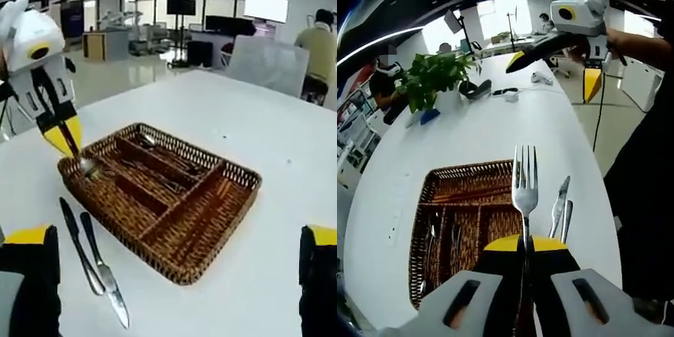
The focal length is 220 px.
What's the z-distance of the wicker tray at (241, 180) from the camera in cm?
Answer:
43.7 centimeters
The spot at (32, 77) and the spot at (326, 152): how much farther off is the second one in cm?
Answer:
34.5 centimeters
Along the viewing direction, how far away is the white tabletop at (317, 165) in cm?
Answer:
51.0 centimeters
